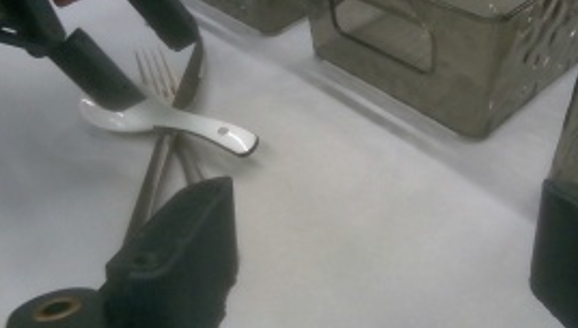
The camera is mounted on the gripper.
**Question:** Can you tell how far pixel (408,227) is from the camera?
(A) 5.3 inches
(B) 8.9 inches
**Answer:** (B)

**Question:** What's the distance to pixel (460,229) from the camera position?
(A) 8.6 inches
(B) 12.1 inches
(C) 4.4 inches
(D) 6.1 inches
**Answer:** (A)

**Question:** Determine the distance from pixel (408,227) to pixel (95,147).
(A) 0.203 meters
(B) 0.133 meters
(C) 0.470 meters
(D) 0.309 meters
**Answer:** (A)

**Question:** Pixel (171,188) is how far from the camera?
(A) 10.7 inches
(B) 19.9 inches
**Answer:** (A)

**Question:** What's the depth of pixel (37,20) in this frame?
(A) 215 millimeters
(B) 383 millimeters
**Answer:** (A)

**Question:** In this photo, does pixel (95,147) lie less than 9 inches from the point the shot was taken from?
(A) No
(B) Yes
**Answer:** (A)

